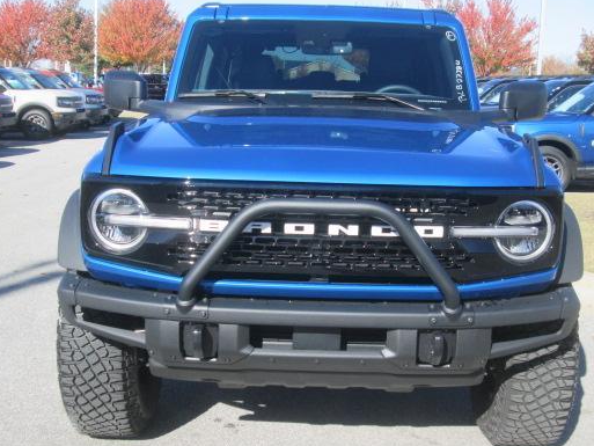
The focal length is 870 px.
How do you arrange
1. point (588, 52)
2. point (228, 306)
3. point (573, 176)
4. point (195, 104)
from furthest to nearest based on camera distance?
point (588, 52)
point (573, 176)
point (195, 104)
point (228, 306)

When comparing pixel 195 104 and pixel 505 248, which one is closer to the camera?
pixel 505 248

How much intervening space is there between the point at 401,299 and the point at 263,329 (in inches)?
21.2

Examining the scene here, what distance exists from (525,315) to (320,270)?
2.63 feet

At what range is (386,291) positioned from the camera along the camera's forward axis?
3.25 meters

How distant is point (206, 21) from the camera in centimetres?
502

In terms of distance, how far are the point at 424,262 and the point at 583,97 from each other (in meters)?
11.9

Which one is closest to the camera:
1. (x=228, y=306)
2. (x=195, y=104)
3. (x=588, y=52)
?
(x=228, y=306)

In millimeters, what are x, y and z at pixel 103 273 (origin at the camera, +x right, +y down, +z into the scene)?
(-753, 198, 3374)

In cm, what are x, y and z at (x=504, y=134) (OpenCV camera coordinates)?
(96, -41, 401)

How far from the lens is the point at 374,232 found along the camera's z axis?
3.24 metres

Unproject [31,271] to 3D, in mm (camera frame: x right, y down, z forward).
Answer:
(-2284, 419, 7474)

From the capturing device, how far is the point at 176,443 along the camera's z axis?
402 cm

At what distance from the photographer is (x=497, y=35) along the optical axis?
41.8m

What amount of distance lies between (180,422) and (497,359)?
5.23 ft

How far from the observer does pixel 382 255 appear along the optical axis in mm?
3263

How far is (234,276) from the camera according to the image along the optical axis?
3284mm

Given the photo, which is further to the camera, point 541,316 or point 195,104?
point 195,104

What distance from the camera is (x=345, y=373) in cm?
331

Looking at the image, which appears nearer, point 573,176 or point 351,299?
point 351,299

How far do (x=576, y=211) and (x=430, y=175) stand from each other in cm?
809

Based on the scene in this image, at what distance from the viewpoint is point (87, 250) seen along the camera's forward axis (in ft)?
11.1

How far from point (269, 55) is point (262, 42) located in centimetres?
10
